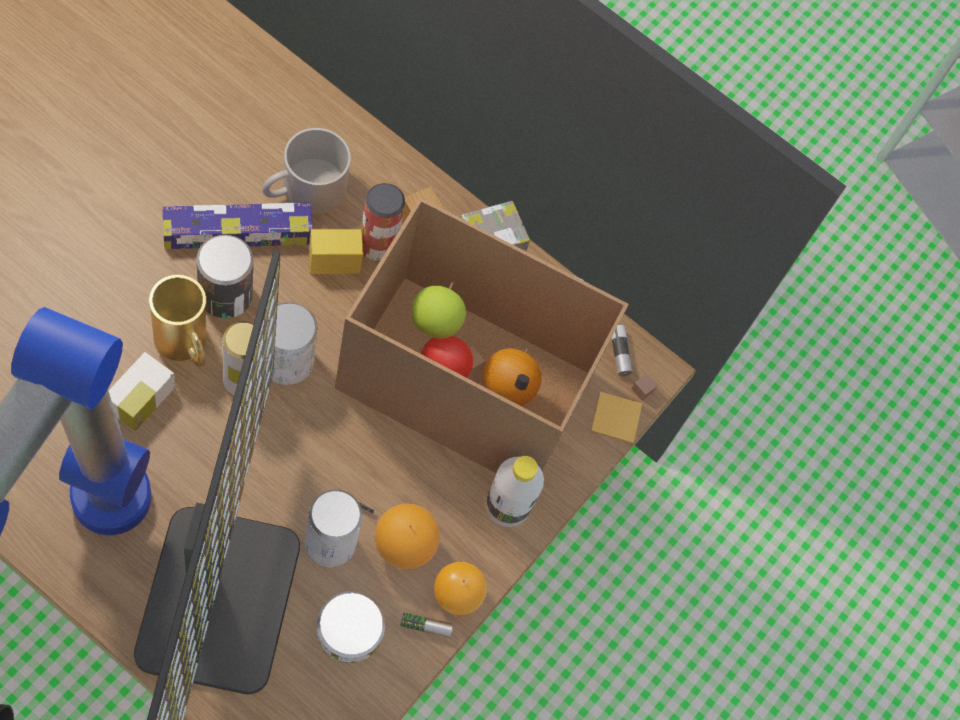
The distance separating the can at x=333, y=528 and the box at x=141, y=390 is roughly 33 centimetres.
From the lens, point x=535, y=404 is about 221 centimetres away.
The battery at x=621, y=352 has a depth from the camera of 224 centimetres.
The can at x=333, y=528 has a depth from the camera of 197 centimetres.
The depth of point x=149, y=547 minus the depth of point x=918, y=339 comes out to -114 centimetres.
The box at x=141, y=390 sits 209 centimetres from the camera.
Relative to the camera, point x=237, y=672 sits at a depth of 200 centimetres.
